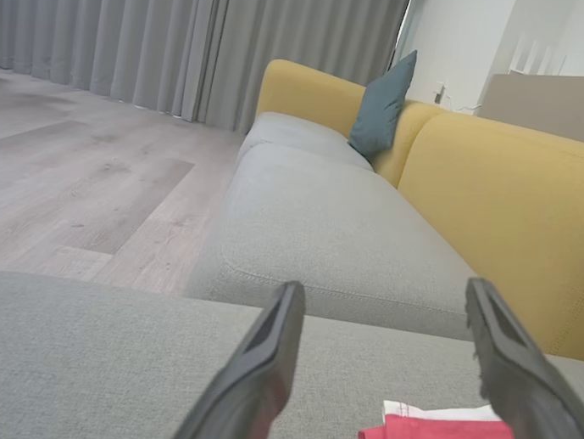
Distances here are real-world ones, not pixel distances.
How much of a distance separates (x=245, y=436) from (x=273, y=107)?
2.901m

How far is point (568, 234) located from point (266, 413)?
0.766m

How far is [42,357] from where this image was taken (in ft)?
1.100

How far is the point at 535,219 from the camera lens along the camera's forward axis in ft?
2.499

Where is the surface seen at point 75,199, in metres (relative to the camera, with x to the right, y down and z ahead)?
(-0.716, -0.062, 1.574)

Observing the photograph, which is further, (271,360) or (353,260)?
(353,260)

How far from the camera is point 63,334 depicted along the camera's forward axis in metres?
0.368

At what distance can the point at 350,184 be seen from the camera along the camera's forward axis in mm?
1222

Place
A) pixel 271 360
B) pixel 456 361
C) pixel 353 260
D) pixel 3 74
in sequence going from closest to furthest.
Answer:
pixel 271 360 → pixel 456 361 → pixel 353 260 → pixel 3 74

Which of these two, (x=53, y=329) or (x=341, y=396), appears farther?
(x=53, y=329)

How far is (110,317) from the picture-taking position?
40.4 centimetres

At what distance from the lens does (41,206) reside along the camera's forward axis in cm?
145.9

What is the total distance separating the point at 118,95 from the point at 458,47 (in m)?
2.613

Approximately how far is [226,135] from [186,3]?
98.8 cm

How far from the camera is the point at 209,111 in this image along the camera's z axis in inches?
144.21

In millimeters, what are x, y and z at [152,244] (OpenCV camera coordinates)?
(-421, 80, 1390)

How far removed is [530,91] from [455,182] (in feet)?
2.004

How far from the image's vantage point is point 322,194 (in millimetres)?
1026

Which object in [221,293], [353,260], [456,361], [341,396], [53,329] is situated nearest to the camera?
[341,396]

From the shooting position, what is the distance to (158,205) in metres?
1.712

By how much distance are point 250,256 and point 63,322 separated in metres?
0.310

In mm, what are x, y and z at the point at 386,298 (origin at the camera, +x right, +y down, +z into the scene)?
(149, 127, 647)

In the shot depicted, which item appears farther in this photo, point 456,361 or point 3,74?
point 3,74
